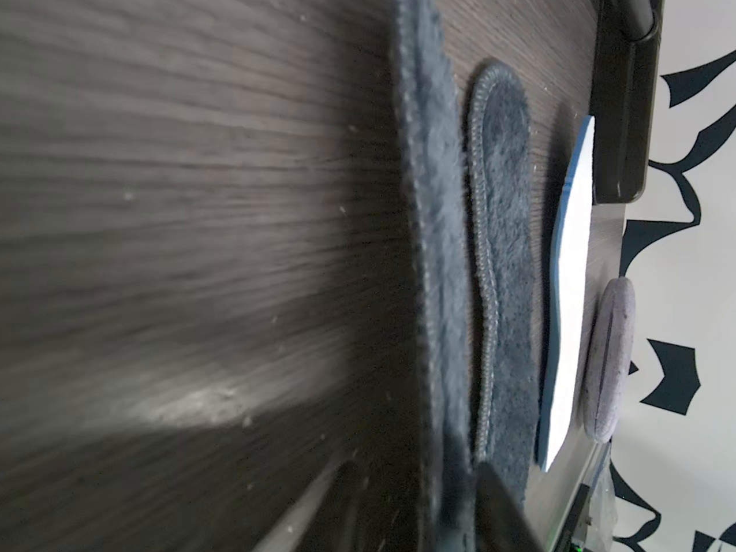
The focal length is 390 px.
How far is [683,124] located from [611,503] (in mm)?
530

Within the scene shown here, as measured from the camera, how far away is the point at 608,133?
10.54 inches

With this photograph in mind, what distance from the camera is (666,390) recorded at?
534 millimetres

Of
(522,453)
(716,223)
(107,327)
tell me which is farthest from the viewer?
(716,223)

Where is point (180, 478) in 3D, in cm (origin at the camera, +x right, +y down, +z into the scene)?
(-3.2, 3.3, 7.3)

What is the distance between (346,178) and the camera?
0.298 ft

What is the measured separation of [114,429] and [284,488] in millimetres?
41

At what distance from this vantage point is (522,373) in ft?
0.624

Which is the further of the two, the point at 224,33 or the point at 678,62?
the point at 678,62

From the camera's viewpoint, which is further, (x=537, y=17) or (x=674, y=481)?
(x=674, y=481)

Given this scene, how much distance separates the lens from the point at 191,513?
75 mm

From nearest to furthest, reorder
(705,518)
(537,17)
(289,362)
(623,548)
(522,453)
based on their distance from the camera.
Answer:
(289,362) < (537,17) < (522,453) < (705,518) < (623,548)

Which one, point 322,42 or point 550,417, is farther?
point 550,417

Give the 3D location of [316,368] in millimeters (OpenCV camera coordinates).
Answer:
(-12, 20, 94)

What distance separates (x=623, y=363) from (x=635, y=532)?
1.386 feet

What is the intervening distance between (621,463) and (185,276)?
29.13 inches

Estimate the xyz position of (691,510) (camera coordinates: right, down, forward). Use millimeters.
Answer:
(485, 328, 532)

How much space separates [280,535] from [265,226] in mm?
67

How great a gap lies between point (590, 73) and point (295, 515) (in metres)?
0.308

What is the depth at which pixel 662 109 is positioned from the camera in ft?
1.614

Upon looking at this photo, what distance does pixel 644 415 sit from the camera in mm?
557

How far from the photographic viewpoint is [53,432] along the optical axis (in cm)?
5.8

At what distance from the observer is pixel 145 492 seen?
0.068 meters
